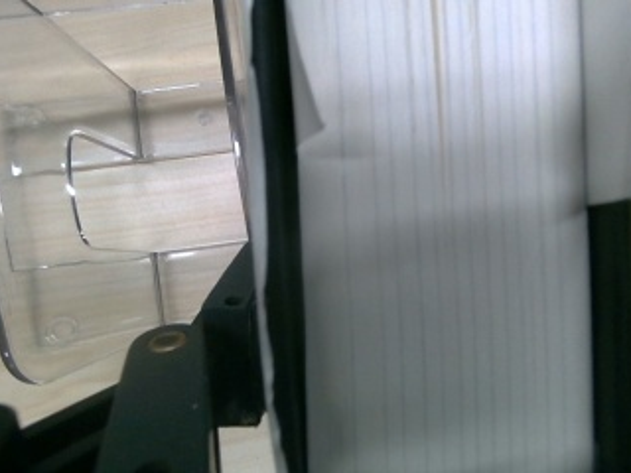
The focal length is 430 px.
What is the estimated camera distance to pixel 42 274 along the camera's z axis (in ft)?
0.842

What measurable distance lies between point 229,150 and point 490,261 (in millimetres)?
220

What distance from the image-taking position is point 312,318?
6.1 cm

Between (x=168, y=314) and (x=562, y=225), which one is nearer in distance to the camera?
(x=562, y=225)

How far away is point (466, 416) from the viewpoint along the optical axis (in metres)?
0.061

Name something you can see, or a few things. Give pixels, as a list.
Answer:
- clear divider (52, 198)

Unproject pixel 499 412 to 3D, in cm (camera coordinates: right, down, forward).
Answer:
(2.7, 2.6, 6.0)

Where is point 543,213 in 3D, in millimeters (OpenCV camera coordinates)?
(32, -3, 58)

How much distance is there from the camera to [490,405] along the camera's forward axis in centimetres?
6.0

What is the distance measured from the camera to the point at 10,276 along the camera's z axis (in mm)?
257

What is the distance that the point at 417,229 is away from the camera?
59mm

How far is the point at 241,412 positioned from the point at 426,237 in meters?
0.050

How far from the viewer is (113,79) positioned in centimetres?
25.9

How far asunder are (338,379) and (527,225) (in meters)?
0.035

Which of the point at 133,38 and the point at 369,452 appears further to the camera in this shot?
the point at 133,38

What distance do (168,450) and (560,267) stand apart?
0.190 ft

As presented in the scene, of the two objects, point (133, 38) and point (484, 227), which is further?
point (133, 38)

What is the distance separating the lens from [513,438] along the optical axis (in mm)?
61
